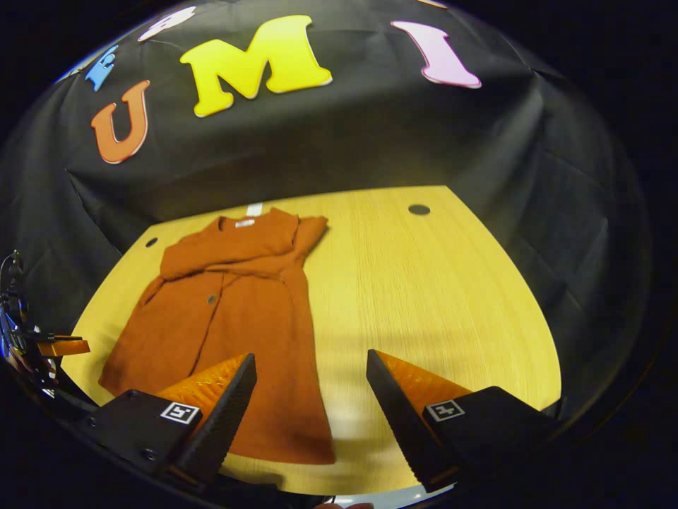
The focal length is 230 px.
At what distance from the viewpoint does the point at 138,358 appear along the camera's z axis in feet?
0.787

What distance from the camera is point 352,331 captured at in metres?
0.302

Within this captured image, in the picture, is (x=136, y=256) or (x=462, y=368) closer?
(x=462, y=368)

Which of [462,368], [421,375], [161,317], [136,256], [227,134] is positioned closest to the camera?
[421,375]

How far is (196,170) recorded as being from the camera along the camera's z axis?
52.8 cm

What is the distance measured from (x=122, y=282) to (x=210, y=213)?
1.330 ft

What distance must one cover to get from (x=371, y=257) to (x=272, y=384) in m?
0.301

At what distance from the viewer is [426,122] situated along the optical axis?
1.523 ft

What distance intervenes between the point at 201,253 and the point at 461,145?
2.523 ft

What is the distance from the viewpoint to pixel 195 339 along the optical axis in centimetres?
29.0

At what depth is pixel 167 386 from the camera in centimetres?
20.8

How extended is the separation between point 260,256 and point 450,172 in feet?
1.993

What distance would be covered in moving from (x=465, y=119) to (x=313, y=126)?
1.387 feet

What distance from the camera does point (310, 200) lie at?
656mm

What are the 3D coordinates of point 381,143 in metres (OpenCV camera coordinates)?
(0.121, -0.329, 0.524)

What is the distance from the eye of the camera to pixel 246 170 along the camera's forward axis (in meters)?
0.560

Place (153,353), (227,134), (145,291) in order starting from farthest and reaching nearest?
(227,134), (145,291), (153,353)

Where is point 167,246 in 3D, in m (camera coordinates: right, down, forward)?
(-0.523, -0.033, 0.546)

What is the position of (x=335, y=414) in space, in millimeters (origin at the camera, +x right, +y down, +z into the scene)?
(3, 215, 205)

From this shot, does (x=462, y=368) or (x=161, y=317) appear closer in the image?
(x=462, y=368)

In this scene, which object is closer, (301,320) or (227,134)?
(301,320)

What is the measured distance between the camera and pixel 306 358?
269 millimetres

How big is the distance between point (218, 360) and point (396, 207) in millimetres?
549
